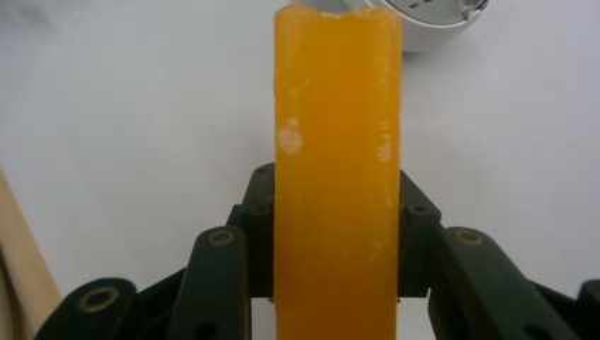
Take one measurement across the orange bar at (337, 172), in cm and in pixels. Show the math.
Real size: about 3.0 cm
Edges: (276, 172), (398, 172)
Size in the image = 398 - 276 = 122 px
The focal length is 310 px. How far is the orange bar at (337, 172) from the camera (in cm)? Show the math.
Distance = focal length * real size / size in the image = 310 * 3.0 / 122 = 7.6 cm
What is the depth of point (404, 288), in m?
0.079
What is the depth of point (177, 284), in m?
0.068
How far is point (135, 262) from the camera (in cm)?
19.4
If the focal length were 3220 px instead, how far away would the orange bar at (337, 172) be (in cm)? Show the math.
Distance = focal length * real size / size in the image = 3220 * 3.0 / 122 = 79.2 cm
